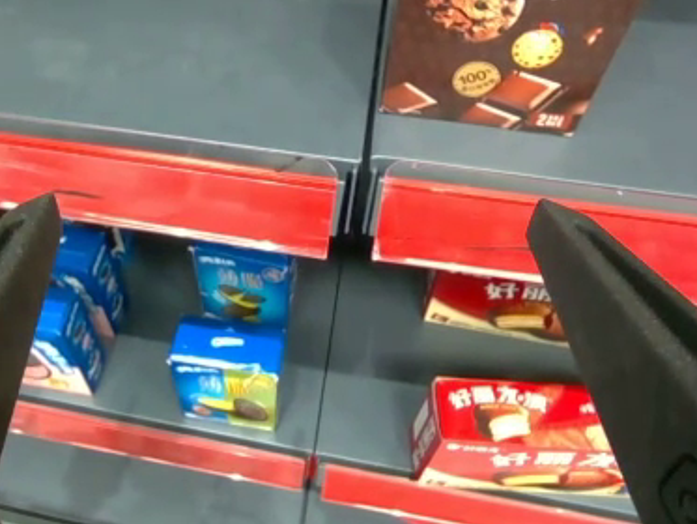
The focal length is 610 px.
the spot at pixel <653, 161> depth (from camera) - 29.4 centimeters
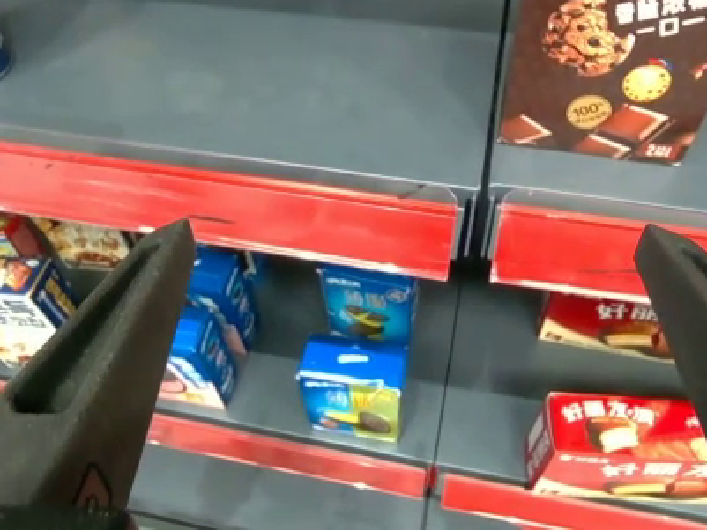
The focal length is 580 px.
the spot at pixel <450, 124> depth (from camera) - 30.7 centimeters
